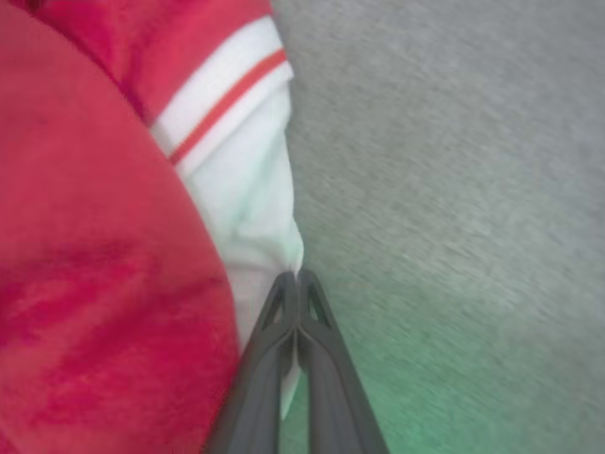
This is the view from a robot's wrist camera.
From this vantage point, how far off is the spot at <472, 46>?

0.130 meters

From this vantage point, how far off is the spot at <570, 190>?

0.119 meters

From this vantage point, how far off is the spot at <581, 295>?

0.113 meters

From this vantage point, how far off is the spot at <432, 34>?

0.129 meters

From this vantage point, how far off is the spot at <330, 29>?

0.127 meters

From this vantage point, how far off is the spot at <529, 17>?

0.135 meters

